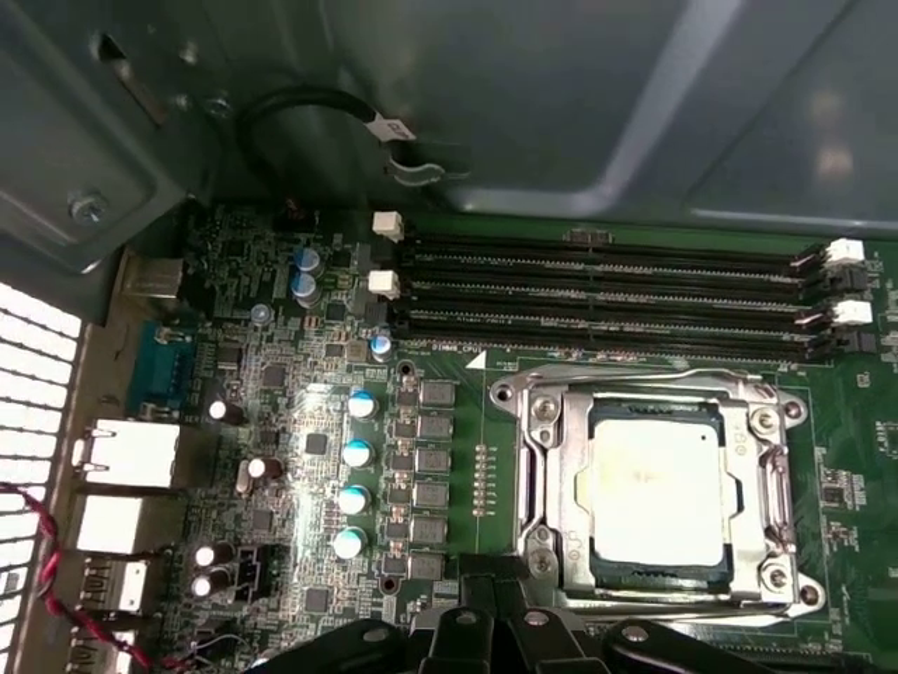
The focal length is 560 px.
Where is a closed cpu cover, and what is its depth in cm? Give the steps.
Location: (561, 423)
Opposite edges: (518, 493), (790, 493)
Size in pixels = 790 − 518 = 272 px
Actual size ≈ 8.3 cm
Distance = focal length × actual size / size in pixels = 560 × 8.3 / 272 = 17.1 cm
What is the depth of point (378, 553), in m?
0.169
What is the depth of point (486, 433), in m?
0.177
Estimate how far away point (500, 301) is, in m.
0.186
